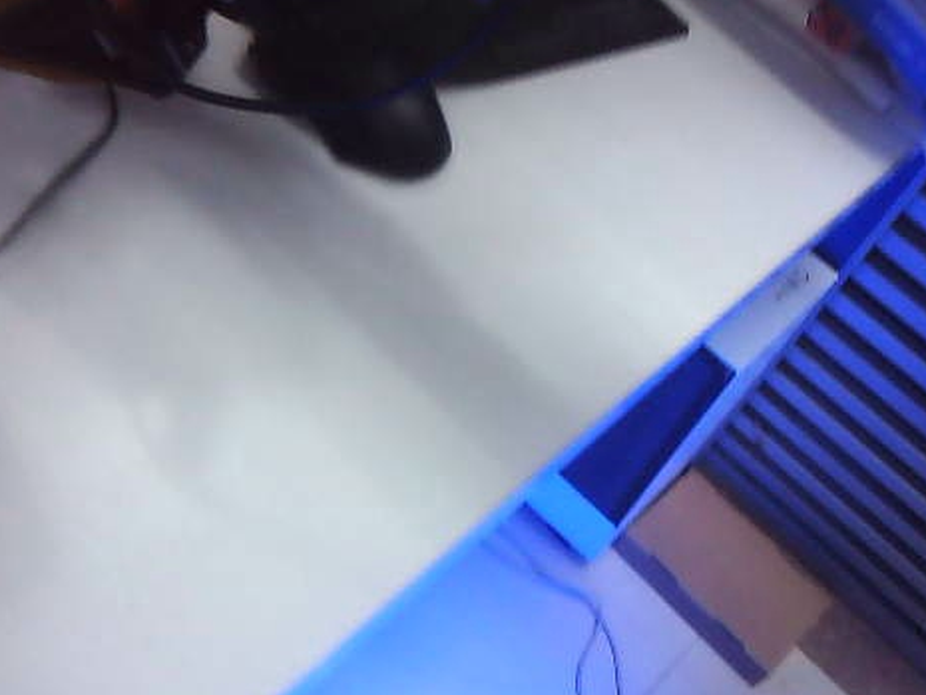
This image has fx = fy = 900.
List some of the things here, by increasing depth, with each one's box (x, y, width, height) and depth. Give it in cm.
1. black plastic object: [249, 36, 203, 143]; 46.2 cm
2. brown cardboard box: [627, 470, 205, 209]; 128.6 cm

